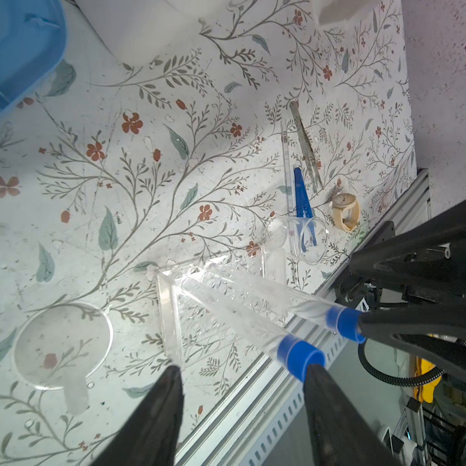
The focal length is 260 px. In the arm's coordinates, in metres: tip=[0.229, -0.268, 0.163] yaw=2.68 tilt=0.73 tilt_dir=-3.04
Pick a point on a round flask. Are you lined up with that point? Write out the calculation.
Round flask: pixel (61, 346)
Spot straight below the gripper: (129, 279)
Error right in the picture: about -0.048 m
Error up in the picture: about -0.040 m
Picture right, in the arm's axes = (cos(yaw), sin(yaw)) = (cos(2.68), sin(2.68)) = (-0.895, 0.445)
Picture up, in the arm's axes = (-sin(yaw), cos(yaw)) = (-0.445, -0.895)
Move = error right * picture right + error up * picture up = -0.048 * (-0.895, 0.445) + (-0.040) * (-0.445, -0.895) = (0.061, 0.014) m
Goal = tip + move = (0.229, -0.268) + (0.061, 0.014) = (0.290, -0.254) m
Length of the move = sqrt(0.061^2 + 0.014^2) = 0.063 m
Lined up (within 0.02 m)? 0.063 >= 0.02, so no
